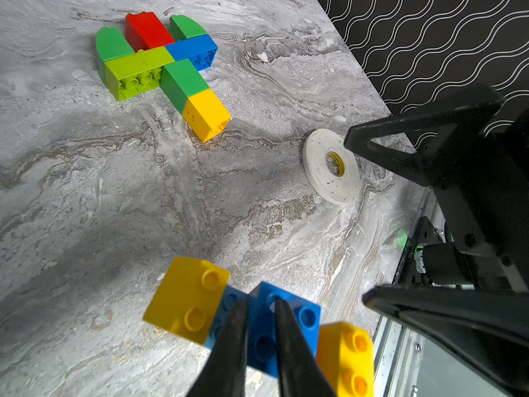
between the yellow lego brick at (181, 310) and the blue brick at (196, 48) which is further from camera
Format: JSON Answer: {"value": "blue brick"}
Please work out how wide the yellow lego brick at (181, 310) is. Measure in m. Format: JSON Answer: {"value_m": 0.029}
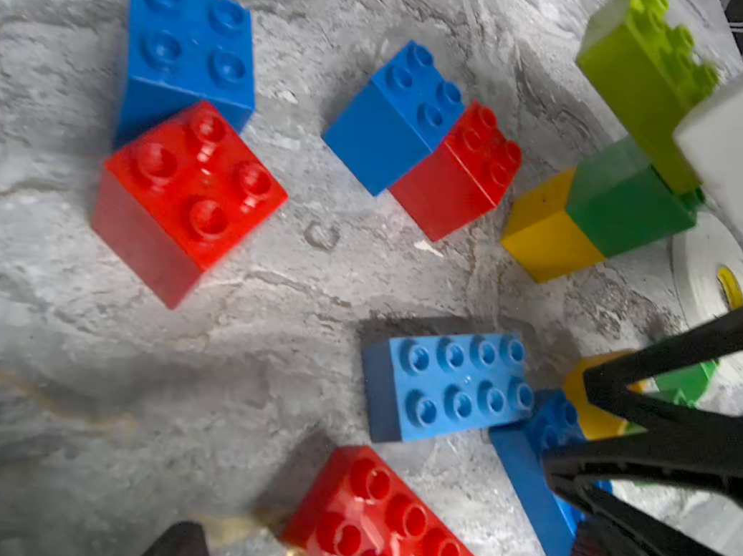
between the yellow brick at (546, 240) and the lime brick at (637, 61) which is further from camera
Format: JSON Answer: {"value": "yellow brick"}
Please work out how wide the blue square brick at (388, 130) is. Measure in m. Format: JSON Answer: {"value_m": 0.031}
